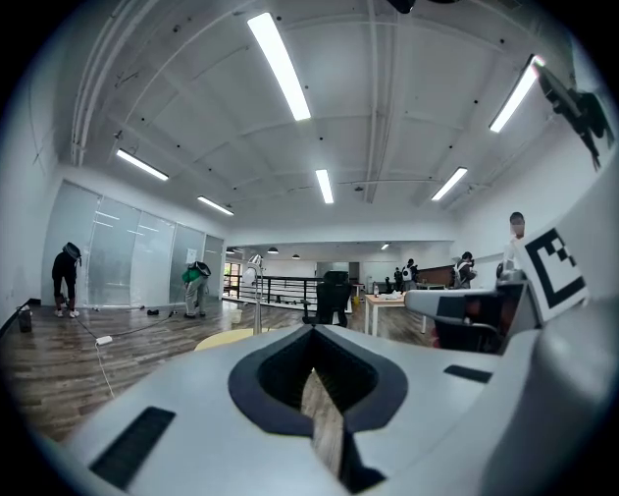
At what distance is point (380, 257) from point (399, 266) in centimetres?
91.0

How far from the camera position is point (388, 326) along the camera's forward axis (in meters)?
2.841

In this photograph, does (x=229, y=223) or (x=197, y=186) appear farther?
(x=229, y=223)

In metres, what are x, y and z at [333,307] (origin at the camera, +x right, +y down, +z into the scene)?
(0.302, 0.771, 1.807)

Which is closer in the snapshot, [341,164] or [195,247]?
[341,164]

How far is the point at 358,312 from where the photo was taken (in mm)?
4176

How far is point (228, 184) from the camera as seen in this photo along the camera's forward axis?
13.953 ft

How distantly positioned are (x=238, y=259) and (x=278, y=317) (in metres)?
3.835

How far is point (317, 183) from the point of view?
4.119 m

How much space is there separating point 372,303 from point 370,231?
2.892 meters

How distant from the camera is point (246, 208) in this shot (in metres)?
5.624

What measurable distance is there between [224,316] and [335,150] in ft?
15.384

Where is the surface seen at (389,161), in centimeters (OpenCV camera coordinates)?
(169.8, -184.1, 265.2)

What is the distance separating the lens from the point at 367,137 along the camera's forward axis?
7.892ft

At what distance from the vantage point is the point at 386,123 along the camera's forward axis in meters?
1.950

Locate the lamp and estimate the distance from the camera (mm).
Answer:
(258, 317), 637 mm

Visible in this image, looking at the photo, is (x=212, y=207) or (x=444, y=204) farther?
(x=212, y=207)

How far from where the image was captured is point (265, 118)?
7.338ft
